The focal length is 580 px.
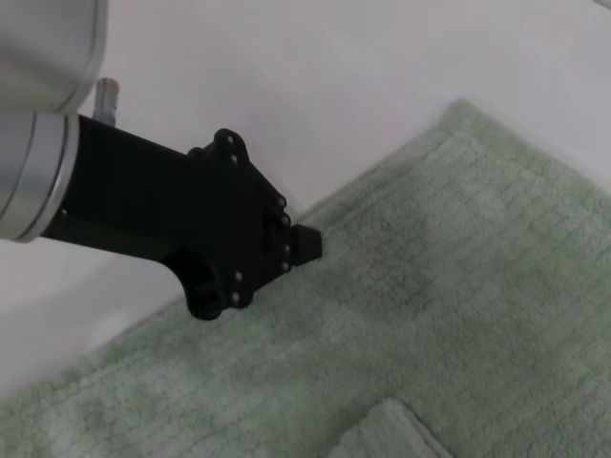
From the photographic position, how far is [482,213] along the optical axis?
0.325m

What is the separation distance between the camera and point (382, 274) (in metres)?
0.317

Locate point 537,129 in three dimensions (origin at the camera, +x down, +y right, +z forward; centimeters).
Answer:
(-6.1, 13.5, 34.9)

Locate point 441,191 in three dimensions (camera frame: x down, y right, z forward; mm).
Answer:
(-23, 76, 339)

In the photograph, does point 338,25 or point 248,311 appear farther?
point 338,25

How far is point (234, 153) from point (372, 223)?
102 millimetres

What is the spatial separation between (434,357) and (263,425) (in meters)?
0.091

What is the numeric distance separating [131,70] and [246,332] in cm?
25.6

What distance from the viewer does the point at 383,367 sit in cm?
28.9

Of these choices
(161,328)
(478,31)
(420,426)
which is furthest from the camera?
(478,31)

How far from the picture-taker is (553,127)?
1.138 ft

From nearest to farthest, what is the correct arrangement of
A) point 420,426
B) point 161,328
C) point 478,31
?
point 420,426, point 161,328, point 478,31

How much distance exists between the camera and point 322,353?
0.300 meters

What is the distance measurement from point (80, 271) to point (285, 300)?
13.8cm

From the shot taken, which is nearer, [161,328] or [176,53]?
[161,328]

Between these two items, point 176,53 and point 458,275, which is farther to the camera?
point 176,53

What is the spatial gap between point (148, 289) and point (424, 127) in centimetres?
19.8

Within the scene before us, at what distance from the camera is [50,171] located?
0.632 feet

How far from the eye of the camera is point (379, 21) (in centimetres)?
43.1

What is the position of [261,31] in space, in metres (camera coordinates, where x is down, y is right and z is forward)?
(-0.155, -0.040, 0.453)

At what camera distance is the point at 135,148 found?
22.2 cm

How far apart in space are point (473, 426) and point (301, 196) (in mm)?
166

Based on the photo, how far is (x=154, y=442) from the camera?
0.294 meters
